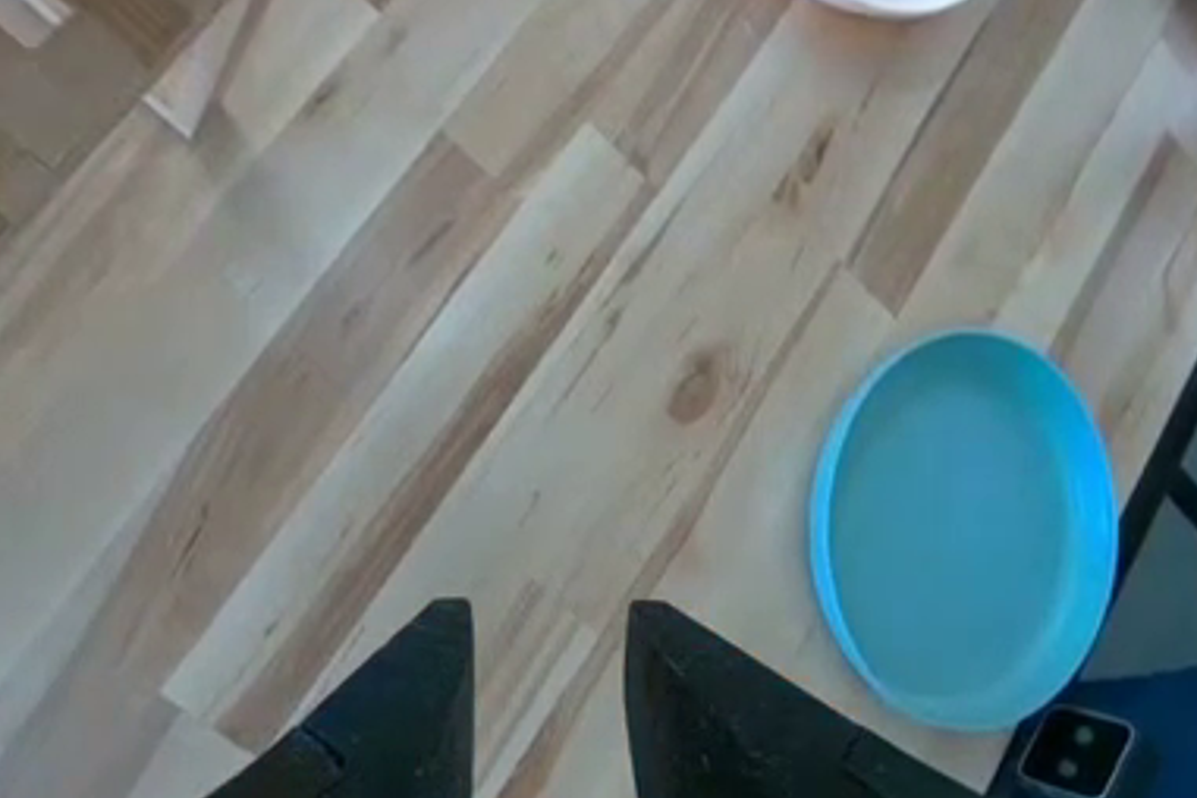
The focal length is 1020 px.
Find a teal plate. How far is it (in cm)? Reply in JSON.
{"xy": [962, 479], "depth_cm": 49.7}
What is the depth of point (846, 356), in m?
0.47
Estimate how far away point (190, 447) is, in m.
0.36
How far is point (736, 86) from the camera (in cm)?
45.2
